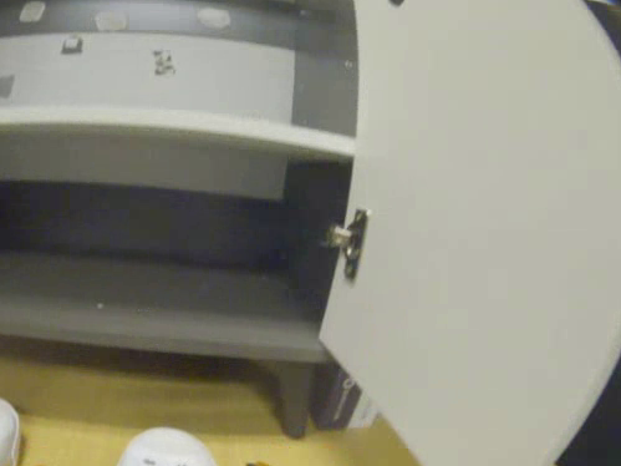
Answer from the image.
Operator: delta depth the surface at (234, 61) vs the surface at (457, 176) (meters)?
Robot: approximately 0.335 metres
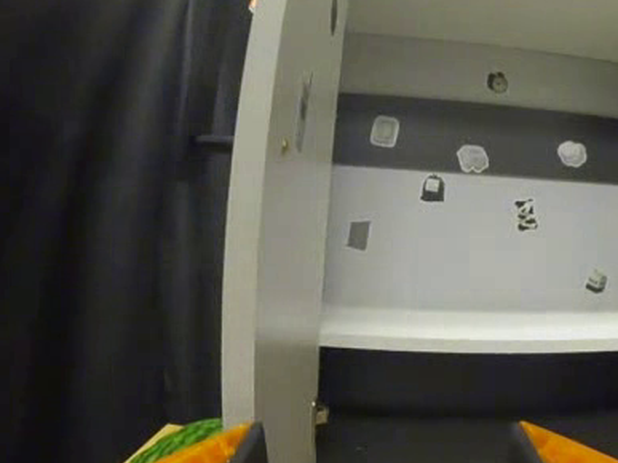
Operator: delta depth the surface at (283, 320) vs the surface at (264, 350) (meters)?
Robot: approximately 0.040 metres
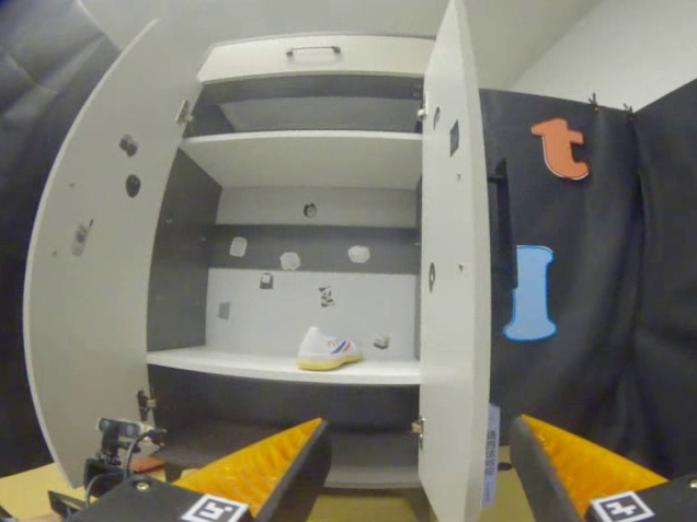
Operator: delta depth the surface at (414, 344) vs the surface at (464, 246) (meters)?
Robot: approximately 0.495 metres
